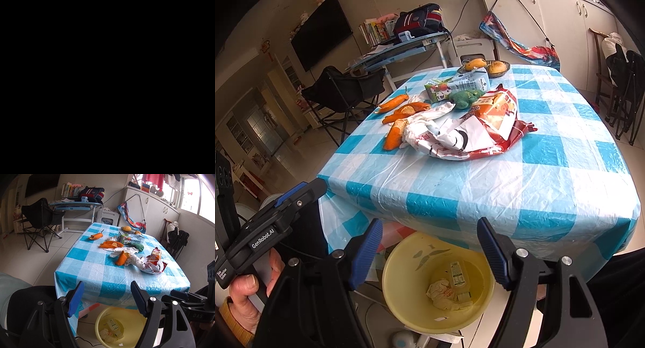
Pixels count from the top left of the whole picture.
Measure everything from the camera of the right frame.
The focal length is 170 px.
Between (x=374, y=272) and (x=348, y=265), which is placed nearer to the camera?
(x=348, y=265)

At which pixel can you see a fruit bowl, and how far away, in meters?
(497, 68), 0.312 meters

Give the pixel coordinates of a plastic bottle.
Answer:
(460, 278)

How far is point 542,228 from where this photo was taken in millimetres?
114

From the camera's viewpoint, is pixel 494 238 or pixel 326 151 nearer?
pixel 494 238

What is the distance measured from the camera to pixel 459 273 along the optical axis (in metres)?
0.415

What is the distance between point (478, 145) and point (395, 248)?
10.57 inches

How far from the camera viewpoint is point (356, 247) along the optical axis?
0.259 feet

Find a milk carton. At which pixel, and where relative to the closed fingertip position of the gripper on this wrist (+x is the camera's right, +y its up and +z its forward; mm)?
[457, 86], offset (49, 210, 137)

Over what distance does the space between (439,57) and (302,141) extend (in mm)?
2747

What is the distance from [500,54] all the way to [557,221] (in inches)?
52.14

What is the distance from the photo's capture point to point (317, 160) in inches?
57.90

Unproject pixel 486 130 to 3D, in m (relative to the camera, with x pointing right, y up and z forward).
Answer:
(0.056, 0.049, 0.151)

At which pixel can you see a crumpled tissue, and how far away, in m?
[440, 290], 0.412 m

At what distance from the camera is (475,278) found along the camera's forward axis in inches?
17.01

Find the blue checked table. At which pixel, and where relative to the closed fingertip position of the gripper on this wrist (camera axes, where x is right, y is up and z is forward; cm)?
[538,182], offset (10.0, 3.4, 0.2)

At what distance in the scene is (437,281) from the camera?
0.449m

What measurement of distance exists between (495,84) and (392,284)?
487 millimetres

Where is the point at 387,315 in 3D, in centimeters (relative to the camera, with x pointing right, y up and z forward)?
(-14.3, -46.2, 40.4)

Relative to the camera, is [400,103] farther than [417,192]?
Yes

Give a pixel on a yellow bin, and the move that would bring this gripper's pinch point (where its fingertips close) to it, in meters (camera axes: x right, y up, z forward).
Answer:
(403, 267), offset (-0.063, -0.170, 0.214)

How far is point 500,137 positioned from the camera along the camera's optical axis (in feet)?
0.505

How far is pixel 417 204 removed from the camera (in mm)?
165
